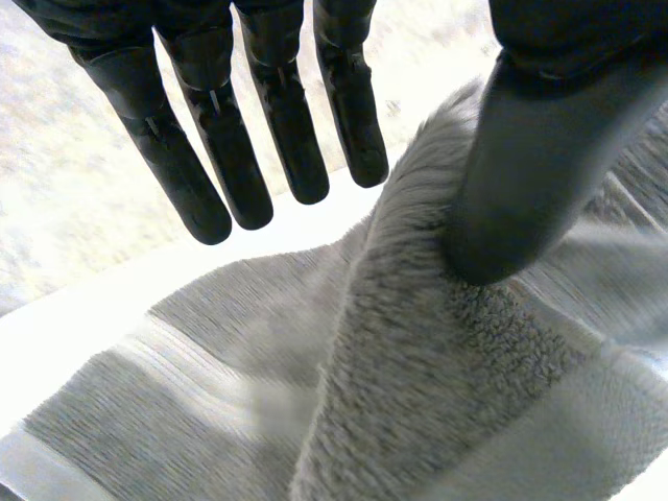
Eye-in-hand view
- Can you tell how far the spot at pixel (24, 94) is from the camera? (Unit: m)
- 0.589 m.
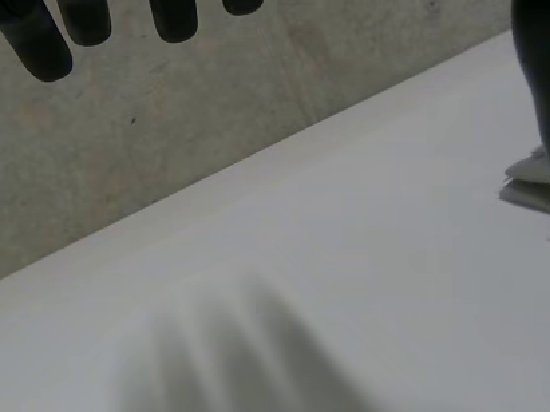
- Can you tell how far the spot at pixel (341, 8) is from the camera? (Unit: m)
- 0.667 m.
